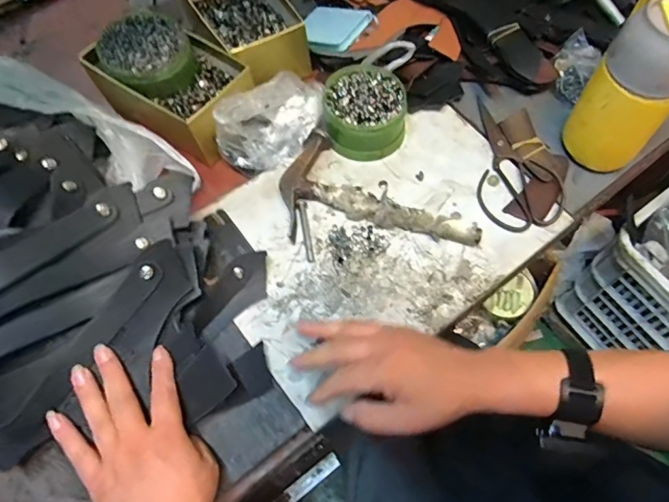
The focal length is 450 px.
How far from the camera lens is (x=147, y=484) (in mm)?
374

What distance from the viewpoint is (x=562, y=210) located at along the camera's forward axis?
1.757 feet

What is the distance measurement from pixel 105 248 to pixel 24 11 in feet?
1.699

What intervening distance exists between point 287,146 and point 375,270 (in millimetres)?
201

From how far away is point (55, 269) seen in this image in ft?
1.452

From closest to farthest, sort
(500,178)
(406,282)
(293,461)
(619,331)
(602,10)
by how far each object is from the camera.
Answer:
(406,282) < (500,178) < (602,10) < (619,331) < (293,461)

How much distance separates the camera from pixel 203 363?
17.52 inches

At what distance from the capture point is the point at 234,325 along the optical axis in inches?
19.66

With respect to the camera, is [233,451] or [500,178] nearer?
[233,451]

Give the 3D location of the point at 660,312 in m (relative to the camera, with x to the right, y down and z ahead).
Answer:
(0.536, 0.101, 0.668)

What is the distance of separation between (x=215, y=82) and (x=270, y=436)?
0.440m

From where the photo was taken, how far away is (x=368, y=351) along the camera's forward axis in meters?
0.381

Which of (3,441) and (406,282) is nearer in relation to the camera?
(3,441)

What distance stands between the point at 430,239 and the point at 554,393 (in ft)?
0.762

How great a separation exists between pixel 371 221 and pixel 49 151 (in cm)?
33.4

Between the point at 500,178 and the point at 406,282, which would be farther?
the point at 500,178

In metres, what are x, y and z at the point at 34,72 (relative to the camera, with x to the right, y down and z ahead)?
(-0.334, -0.201, 0.592)

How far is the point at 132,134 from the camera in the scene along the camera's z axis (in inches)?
22.41

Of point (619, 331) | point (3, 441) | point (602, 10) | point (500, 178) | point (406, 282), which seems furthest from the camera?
point (619, 331)

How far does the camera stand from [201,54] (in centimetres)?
62.8

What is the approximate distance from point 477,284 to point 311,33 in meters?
0.447

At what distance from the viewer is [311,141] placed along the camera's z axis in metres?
0.575

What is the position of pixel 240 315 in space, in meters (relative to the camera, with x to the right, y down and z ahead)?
(-0.097, 0.071, 0.504)
